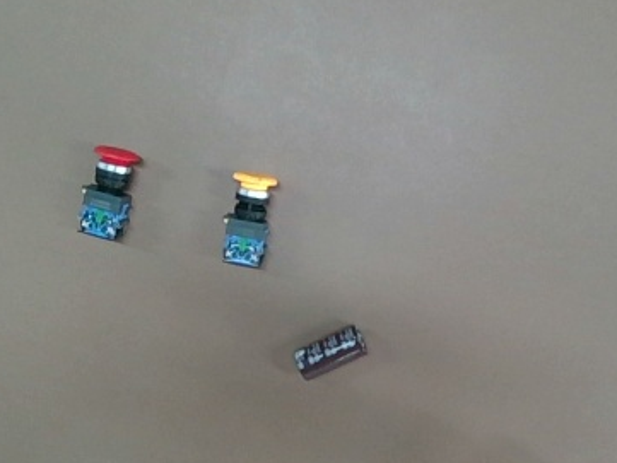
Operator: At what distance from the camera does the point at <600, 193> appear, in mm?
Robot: I'd estimate 589 mm.
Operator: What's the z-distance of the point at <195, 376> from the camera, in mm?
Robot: About 626 mm from the camera.
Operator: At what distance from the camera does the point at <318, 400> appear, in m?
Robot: Close to 0.621 m.
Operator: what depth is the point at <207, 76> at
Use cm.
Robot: Roughly 59.9 cm from the viewpoint.
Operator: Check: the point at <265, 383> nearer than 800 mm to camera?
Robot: yes
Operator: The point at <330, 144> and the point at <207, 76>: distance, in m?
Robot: Around 0.125 m, point to point.
